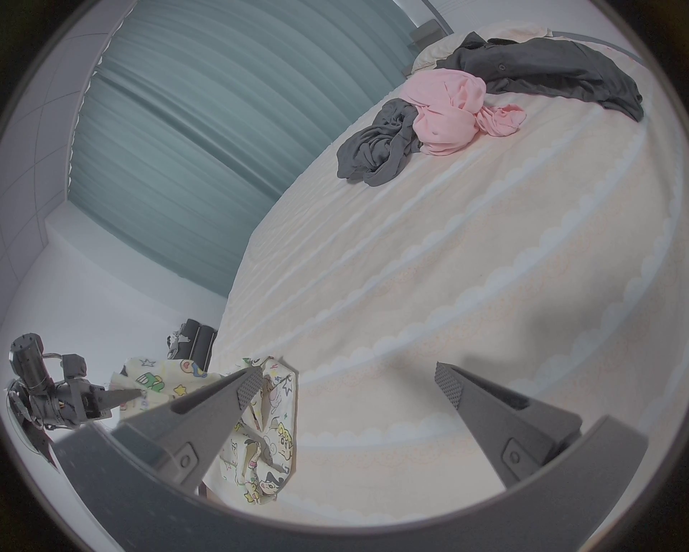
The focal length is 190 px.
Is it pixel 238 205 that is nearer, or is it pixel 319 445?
pixel 319 445

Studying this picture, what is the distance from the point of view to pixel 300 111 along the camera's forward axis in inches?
40.11

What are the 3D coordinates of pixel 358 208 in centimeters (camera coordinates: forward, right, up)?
(32.8, 2.7, 12.4)

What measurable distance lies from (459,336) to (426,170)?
23.8 centimetres

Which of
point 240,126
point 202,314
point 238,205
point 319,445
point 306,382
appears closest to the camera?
point 319,445

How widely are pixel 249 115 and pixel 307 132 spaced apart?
0.45 metres

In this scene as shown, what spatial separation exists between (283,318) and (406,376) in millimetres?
255

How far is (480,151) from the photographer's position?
0.593 ft

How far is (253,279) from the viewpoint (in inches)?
24.28

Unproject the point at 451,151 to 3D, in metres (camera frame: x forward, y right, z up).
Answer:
(0.218, 0.158, 0.184)

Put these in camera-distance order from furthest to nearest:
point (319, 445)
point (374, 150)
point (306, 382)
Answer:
point (374, 150) > point (306, 382) > point (319, 445)

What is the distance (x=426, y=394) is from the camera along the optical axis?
4.68 inches

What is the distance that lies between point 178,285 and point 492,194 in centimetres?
263.2

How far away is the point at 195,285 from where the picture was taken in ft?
6.26

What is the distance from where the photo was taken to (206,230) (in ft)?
5.09

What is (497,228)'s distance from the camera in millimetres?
135

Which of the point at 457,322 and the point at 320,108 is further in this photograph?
the point at 320,108

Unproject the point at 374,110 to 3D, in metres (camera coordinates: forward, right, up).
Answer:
(0.719, 0.151, 0.817)

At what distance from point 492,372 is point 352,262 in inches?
8.18

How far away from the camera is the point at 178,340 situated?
149.3 centimetres

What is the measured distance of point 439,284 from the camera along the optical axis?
0.515 feet

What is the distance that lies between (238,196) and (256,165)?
0.32m

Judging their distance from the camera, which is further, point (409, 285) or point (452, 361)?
point (409, 285)
